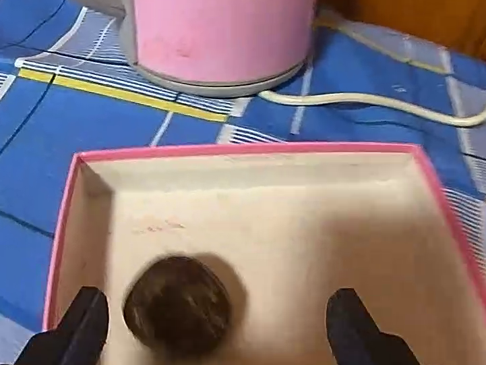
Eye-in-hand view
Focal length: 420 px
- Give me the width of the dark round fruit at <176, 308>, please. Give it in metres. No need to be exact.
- 0.04 metres wide.
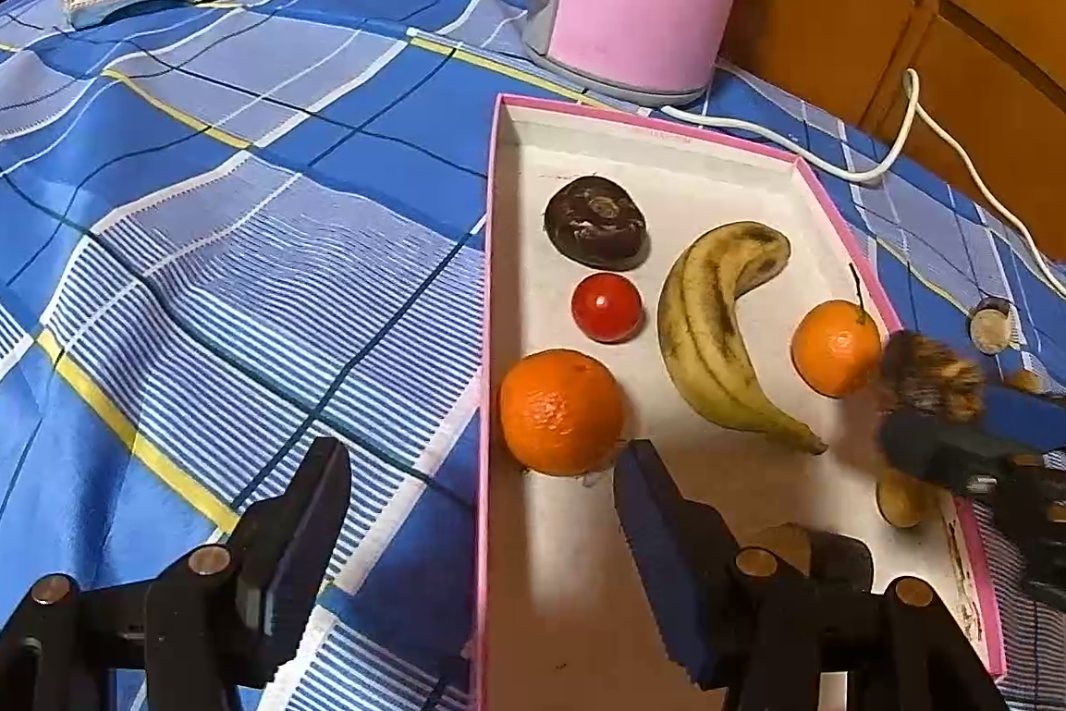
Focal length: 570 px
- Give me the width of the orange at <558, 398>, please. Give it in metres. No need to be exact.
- 0.04 metres wide.
